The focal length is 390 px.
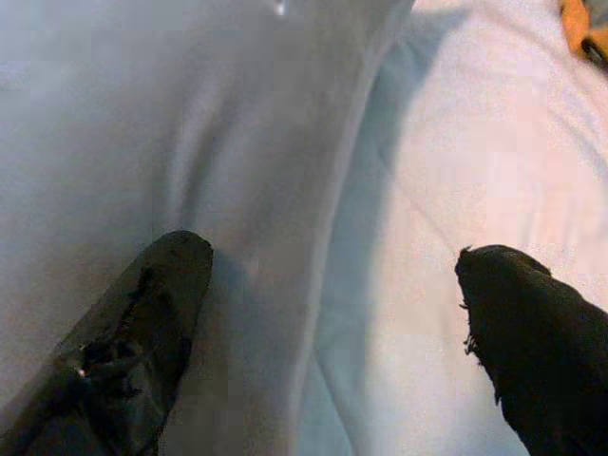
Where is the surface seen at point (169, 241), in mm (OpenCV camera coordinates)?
(-31, 4, 92)

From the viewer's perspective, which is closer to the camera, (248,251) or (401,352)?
(248,251)

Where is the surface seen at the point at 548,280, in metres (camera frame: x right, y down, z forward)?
(0.052, 0.012, 0.081)

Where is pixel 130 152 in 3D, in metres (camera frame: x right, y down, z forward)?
(-0.046, -0.020, 0.104)

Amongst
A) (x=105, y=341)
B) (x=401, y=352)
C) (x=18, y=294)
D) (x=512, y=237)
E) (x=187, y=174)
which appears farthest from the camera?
(x=512, y=237)

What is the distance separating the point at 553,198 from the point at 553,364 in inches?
6.84

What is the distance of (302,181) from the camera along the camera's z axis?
12.3cm

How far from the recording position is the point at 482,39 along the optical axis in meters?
0.277

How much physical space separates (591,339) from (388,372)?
0.095 metres

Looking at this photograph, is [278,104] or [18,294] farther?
[278,104]

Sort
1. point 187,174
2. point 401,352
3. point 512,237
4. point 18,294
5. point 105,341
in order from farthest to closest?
point 512,237
point 401,352
point 187,174
point 18,294
point 105,341

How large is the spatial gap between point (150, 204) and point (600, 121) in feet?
0.837

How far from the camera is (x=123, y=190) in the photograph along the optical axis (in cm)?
10.1

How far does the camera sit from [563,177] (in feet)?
0.699

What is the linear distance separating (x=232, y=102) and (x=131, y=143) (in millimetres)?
32

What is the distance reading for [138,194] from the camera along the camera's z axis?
10.3 centimetres

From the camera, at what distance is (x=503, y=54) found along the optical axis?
10.52 inches

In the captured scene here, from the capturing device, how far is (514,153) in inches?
8.92

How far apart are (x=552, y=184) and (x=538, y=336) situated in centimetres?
17.5

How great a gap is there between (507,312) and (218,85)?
0.323 feet

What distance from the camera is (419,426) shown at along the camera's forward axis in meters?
0.143

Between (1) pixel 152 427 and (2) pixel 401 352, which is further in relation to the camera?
(2) pixel 401 352

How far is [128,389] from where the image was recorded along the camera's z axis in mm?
61
